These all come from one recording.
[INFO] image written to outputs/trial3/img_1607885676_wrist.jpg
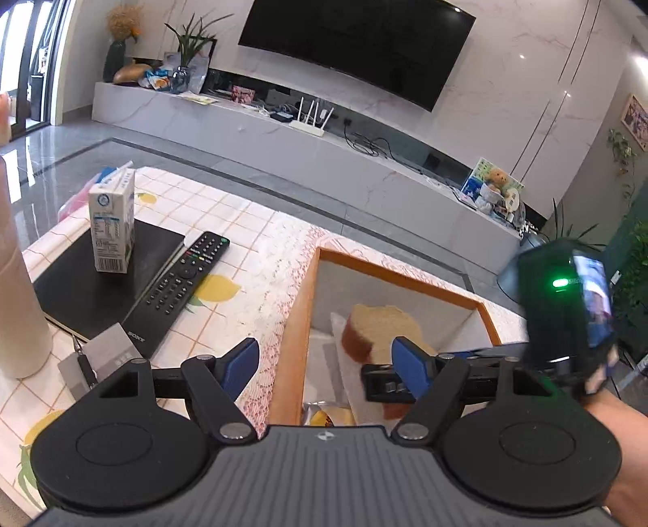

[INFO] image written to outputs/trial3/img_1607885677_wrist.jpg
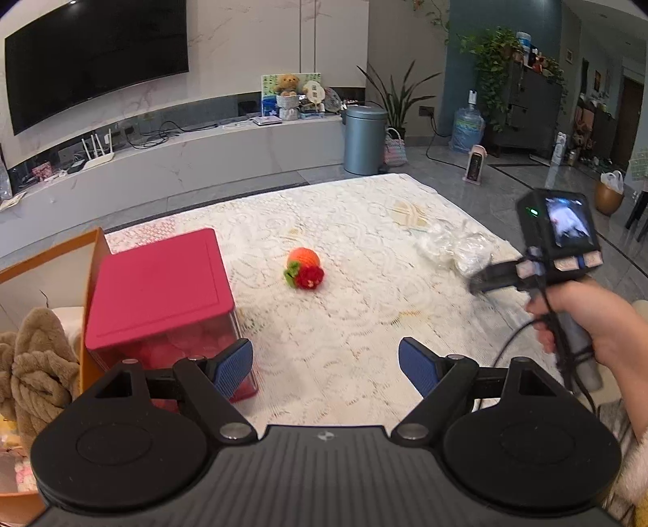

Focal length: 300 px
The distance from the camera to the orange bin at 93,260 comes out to 0.2 m.
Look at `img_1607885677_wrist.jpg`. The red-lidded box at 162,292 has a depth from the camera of 0.2 m.
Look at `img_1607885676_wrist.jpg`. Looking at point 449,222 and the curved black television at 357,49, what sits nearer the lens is the curved black television at 357,49.
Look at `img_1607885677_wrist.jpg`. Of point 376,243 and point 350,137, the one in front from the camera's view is point 376,243.
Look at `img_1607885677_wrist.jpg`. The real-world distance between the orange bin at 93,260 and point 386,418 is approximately 0.3 m.
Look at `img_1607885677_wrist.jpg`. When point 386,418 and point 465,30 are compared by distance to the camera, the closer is point 386,418.
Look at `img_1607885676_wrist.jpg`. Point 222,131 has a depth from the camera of 1.5 m.
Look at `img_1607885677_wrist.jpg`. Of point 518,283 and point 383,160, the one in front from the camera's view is point 518,283.
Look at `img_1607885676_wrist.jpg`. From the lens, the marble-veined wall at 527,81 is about 1.3 m away.
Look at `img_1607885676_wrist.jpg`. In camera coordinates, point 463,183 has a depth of 1.8 m.
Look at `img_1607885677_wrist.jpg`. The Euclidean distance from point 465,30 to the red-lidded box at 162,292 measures 2.8 m.
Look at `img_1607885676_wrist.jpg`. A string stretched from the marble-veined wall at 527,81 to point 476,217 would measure 1.0 m.
